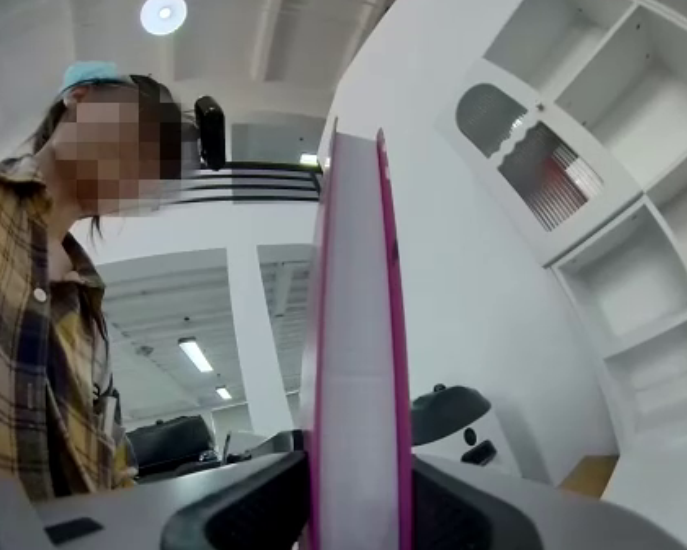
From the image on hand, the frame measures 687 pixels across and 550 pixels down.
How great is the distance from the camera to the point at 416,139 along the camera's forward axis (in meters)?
0.445

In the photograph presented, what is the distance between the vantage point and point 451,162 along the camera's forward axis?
39.4cm

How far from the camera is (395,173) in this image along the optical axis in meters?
0.520

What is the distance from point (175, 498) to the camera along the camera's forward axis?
1.78 inches

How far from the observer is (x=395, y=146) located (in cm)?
50.1

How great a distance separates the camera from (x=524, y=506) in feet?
0.126

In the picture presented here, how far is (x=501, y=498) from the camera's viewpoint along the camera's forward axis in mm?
45

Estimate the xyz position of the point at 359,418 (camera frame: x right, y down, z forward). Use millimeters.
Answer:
(6, 57, 87)

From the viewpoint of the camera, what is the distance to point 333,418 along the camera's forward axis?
0.284ft

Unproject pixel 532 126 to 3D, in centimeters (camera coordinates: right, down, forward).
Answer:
(21.4, -18.5, 23.2)

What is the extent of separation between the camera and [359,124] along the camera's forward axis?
1.953 ft
